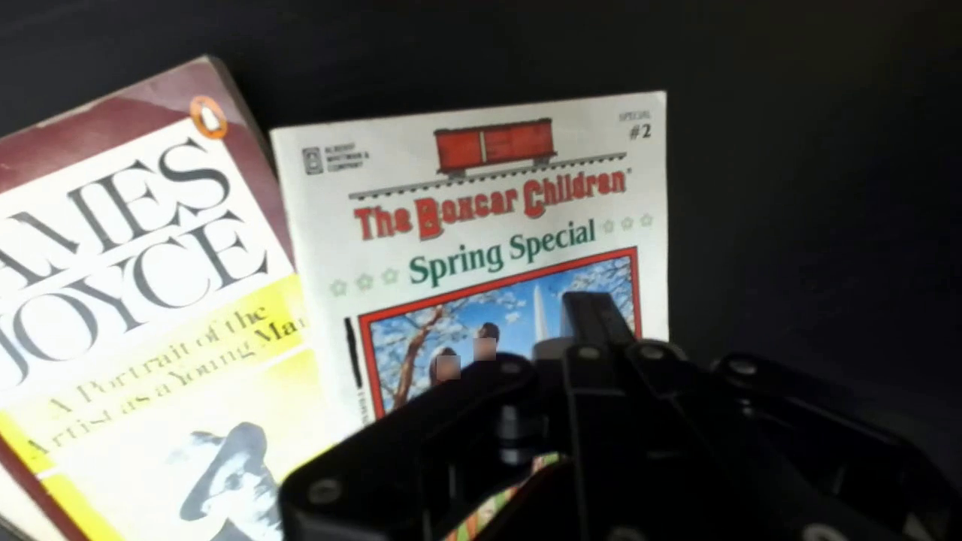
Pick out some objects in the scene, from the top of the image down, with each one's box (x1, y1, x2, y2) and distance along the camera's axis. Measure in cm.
- yellow white paperback book: [0, 58, 328, 541]; 16.8 cm
- yellow white paperback book: [271, 92, 668, 427]; 17.7 cm

